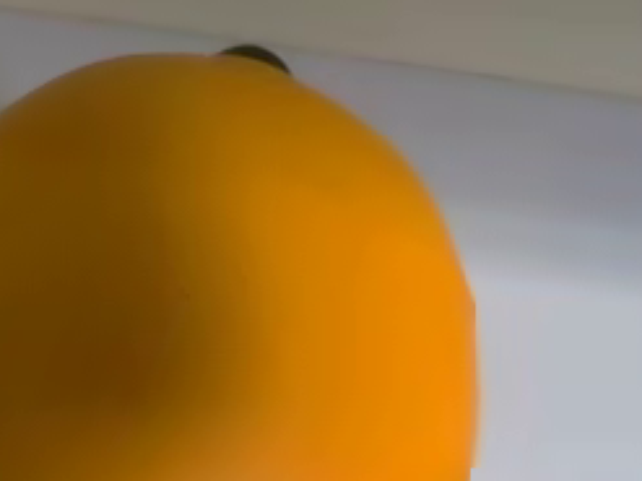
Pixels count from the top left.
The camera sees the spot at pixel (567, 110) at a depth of 10.8in.
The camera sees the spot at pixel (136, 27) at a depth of 9.7in.
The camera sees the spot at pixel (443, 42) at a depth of 10.3in.
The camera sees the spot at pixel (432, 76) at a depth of 10.5in.
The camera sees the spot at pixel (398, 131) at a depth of 10.0in.
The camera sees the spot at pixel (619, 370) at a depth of 9.2in.
